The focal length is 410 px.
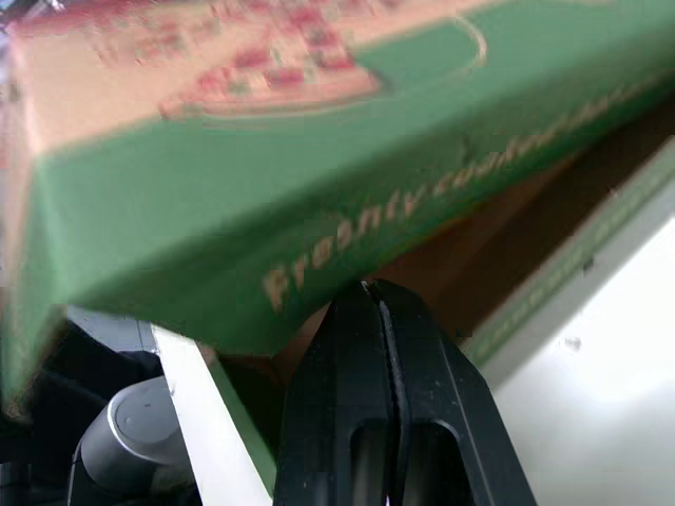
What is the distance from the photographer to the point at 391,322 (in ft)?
0.237

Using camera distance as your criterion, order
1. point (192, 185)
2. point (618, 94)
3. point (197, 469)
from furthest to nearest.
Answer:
point (197, 469) > point (618, 94) > point (192, 185)

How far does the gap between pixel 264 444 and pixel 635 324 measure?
0.114m

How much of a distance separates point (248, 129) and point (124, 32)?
0.073 metres

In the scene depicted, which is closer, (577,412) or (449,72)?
(449,72)

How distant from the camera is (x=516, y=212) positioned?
0.150 m

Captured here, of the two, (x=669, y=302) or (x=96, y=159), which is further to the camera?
(x=669, y=302)

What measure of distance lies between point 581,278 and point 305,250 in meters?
0.110

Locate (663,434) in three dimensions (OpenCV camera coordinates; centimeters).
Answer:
(8.7, 4.7, 10.7)

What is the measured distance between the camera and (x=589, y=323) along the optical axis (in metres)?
0.128

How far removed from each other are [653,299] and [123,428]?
35.4cm

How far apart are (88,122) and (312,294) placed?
0.164 feet

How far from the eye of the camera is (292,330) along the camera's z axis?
0.275ft

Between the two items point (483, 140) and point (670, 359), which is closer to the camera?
point (483, 140)

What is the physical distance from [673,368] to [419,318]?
9.3 centimetres

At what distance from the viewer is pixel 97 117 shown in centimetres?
7.3

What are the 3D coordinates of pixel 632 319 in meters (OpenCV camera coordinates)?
(0.090, 0.020, 0.124)

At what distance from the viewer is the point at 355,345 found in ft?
0.217

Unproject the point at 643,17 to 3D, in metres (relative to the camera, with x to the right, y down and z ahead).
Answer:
(0.071, -0.055, 0.094)

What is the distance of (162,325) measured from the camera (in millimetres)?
61

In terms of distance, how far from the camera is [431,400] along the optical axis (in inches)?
2.37

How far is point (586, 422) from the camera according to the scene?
0.116 meters

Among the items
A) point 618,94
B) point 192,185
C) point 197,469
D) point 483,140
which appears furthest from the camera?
point 197,469
